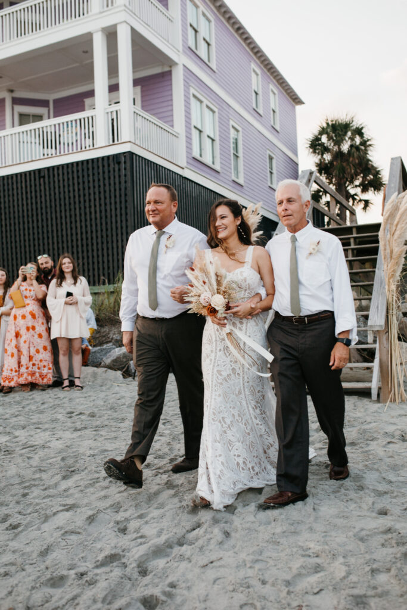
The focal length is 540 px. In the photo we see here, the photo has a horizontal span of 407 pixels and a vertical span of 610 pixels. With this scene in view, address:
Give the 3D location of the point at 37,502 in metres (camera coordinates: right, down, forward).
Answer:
(-1.14, 1.35, 3.68)

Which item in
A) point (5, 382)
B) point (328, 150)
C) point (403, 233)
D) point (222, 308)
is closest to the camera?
point (222, 308)

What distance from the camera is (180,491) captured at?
376 centimetres

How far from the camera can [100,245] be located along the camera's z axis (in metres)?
12.8

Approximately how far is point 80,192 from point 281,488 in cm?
1101

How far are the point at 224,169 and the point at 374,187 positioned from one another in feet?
28.1

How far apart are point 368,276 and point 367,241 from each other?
3.94 ft

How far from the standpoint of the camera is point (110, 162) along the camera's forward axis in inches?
496

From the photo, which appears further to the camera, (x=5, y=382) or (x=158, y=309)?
(x=5, y=382)

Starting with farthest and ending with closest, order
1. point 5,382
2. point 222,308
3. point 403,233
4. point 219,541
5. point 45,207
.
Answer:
point 45,207 → point 5,382 → point 403,233 → point 222,308 → point 219,541

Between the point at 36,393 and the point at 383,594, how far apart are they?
22.7ft

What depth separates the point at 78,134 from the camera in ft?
42.6

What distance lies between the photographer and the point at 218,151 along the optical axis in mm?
17203

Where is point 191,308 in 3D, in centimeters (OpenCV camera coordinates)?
(-8, 2, 360)

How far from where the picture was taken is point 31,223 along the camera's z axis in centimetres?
1375

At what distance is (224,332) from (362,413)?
3085 millimetres

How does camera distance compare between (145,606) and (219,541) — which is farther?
(219,541)

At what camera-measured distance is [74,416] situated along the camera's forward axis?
6.57 metres

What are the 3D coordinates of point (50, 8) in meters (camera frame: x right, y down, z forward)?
(-4.10, -7.93, 14.37)

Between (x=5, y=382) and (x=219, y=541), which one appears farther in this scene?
(x=5, y=382)

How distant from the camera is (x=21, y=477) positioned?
167 inches

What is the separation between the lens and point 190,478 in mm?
4031

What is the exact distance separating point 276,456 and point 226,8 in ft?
58.3
